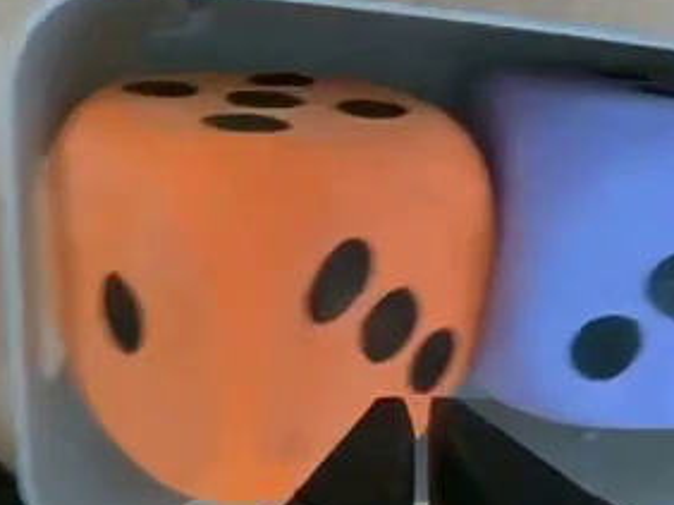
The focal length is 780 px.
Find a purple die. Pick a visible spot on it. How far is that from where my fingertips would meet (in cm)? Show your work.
Where the fingertips would meet: at (410, 423), depth ≈ 11.0 cm
Purple die: at (670, 187), depth ≈ 16.2 cm
Forward = object depth - fingertip depth = 16.2 - 11.0 = 5.2 cm
Right of the fingertips ≈ 6.0 cm
Down from the fingertips ≈ -4.0 cm
Total distance = sqrt(forward^2 + right^2 + down^2) = sqrt(5.2^2 + 6.0^2 + (-4.0)^2) = 8.9 cm
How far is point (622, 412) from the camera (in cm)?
18.6
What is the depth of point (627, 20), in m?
0.23
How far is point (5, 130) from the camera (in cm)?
23.1
